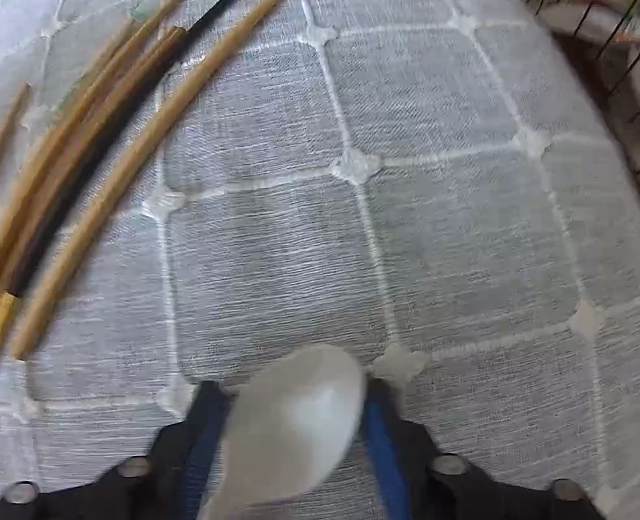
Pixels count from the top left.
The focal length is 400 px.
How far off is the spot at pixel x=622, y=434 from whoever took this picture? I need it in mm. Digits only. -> 107
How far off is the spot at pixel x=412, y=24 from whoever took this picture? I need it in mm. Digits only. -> 158
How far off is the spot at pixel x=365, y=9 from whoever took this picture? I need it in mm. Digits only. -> 161
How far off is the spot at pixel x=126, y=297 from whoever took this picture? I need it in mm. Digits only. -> 131
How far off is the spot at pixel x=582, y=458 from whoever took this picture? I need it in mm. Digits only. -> 107
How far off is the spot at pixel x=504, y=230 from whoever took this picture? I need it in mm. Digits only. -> 130
